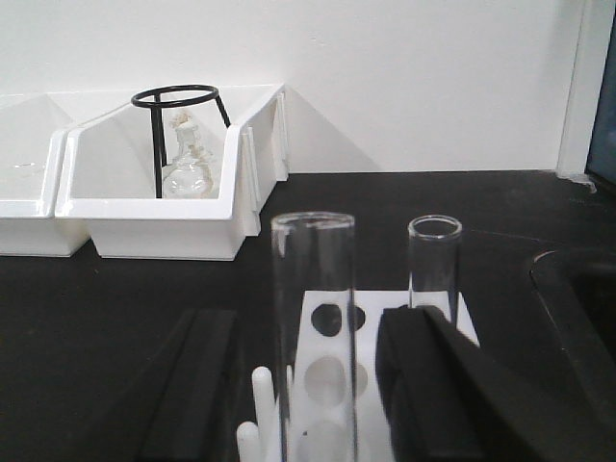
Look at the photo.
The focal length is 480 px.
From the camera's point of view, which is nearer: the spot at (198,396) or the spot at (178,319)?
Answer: The spot at (198,396).
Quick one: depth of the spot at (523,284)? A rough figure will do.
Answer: 14 inches.
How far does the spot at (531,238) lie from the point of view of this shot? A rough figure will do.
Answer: 17 inches.
